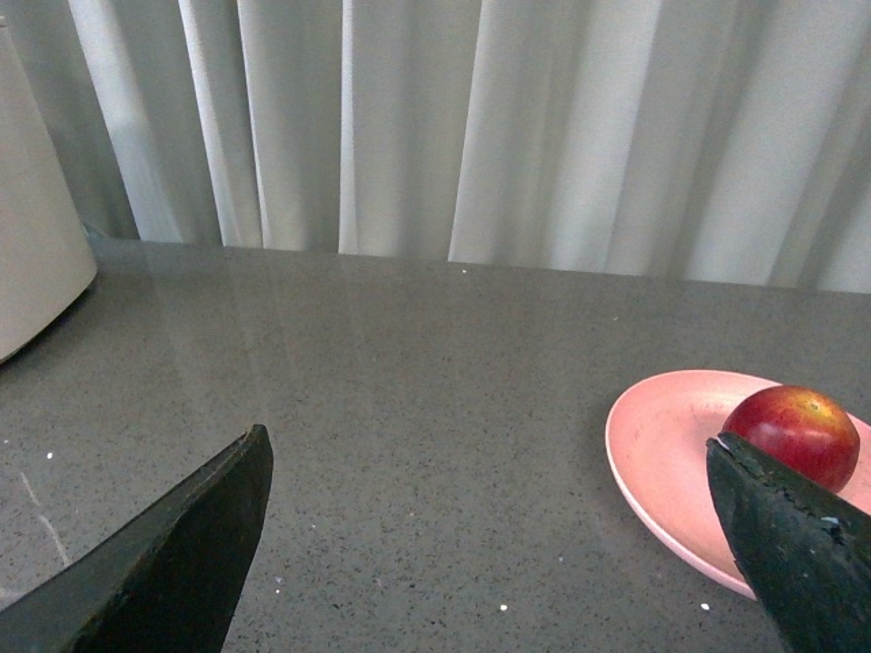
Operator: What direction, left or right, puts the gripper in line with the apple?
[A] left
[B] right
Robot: B
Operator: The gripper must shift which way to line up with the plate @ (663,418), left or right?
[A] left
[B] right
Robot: B
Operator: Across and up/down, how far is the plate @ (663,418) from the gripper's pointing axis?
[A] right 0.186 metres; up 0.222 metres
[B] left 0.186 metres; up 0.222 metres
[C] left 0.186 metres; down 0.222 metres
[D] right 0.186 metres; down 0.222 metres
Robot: D
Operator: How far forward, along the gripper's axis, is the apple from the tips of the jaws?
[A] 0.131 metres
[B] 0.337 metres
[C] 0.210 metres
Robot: C
